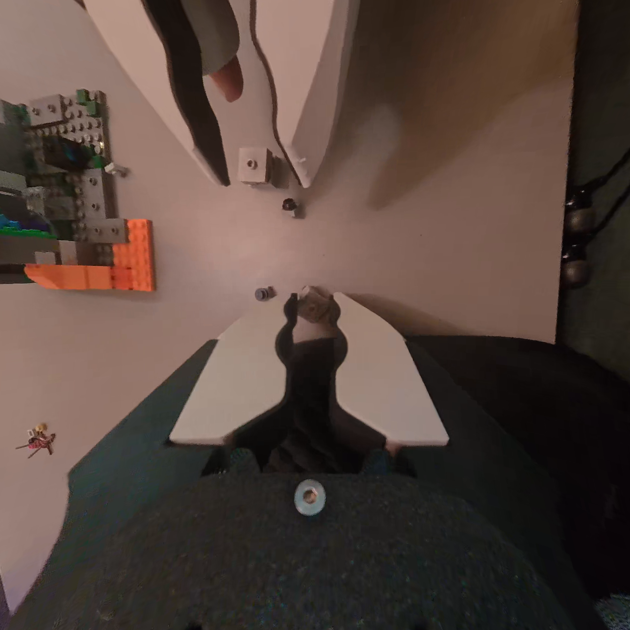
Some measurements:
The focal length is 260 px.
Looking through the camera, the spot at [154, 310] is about 7 inches away.
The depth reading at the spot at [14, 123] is 8 inches.
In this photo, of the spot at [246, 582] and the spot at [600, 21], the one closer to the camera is the spot at [246, 582].
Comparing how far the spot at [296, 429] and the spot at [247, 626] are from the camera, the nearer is the spot at [247, 626].
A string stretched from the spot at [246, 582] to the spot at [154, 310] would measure 7 inches.
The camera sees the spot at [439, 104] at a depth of 5 inches.
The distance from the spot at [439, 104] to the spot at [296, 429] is 7 inches.
